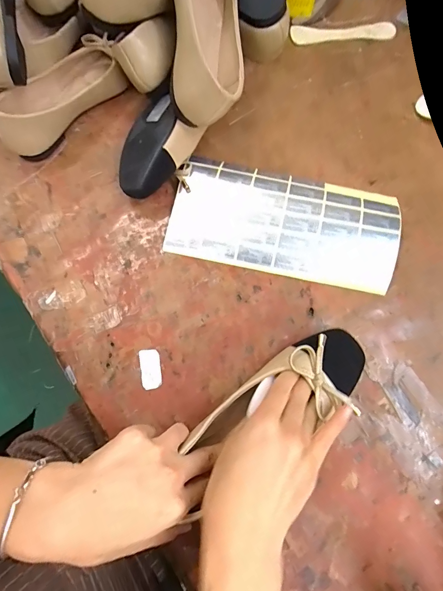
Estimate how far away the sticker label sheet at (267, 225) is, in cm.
38.1
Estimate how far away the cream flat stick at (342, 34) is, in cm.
46.9
